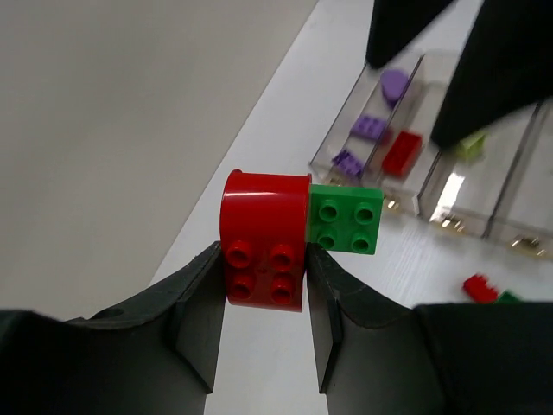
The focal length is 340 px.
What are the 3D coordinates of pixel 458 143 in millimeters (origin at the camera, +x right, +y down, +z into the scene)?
(78, -30, 146)

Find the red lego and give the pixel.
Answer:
(263,217)

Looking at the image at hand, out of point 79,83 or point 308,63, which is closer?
point 79,83

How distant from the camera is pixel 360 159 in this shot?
1.732 feet

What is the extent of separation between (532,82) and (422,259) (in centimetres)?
33.6

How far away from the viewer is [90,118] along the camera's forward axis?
43.0cm

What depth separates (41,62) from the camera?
370 millimetres

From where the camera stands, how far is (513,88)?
0.128 m

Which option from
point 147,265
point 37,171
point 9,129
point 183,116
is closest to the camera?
point 9,129

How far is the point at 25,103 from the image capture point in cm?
37.1

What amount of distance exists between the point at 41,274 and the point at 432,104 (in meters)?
0.609

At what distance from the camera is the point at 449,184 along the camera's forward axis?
45.7 cm

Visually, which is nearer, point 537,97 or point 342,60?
point 537,97

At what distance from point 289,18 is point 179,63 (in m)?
0.291

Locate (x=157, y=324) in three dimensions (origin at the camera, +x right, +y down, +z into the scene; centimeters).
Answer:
(-2.4, 2.2, 6.6)

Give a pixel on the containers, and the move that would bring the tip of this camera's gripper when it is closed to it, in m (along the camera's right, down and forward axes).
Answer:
[449, 194], offset (0.235, -0.040, 0.301)

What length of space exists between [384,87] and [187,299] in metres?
0.526

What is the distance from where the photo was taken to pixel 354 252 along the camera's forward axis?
0.159 m

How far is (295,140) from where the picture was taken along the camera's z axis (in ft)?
1.959
